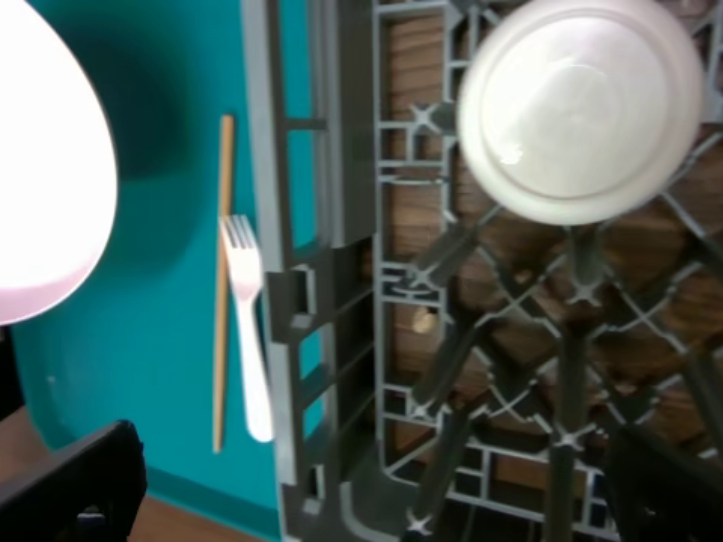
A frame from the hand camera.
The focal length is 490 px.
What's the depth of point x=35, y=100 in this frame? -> 27.2 centimetres
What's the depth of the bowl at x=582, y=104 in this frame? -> 11.4 centimetres
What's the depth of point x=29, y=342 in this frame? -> 42.2 centimetres
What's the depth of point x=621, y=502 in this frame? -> 8.9 centimetres
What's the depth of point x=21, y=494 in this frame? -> 6.5 centimetres
